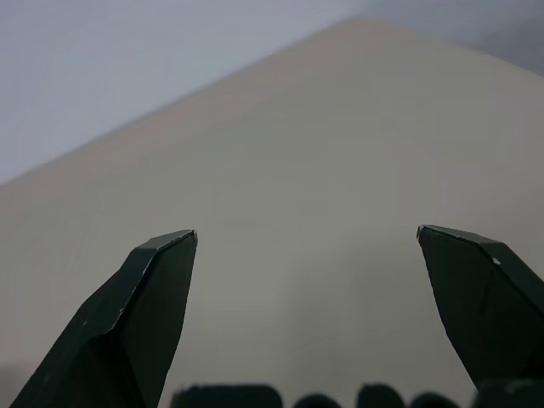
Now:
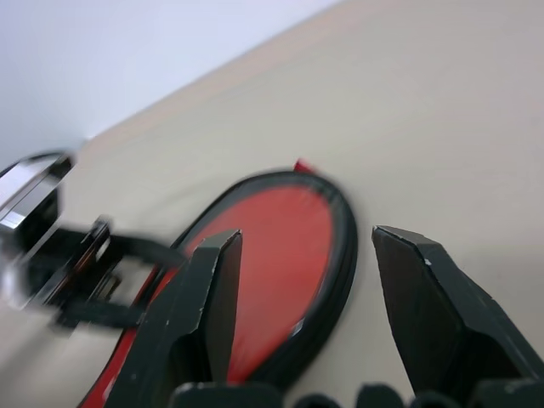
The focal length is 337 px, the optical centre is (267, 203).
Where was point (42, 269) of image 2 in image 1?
out of view
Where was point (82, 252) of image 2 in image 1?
out of view
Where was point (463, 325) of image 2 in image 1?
on the gripper
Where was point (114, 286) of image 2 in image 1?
out of view
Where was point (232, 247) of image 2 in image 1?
on the gripper
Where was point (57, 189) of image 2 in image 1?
out of view
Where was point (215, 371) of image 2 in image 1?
on the gripper
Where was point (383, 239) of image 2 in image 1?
on the gripper
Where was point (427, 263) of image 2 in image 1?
on the gripper
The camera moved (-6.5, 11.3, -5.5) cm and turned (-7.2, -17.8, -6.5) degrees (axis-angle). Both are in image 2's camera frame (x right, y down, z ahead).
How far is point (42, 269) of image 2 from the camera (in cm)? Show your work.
Same point in image 1: out of view, so can't triangulate
Depth ≈ 22.0 cm
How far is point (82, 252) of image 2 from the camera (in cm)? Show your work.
Same point in image 1: out of view, so can't triangulate
Depth ≈ 23.1 cm
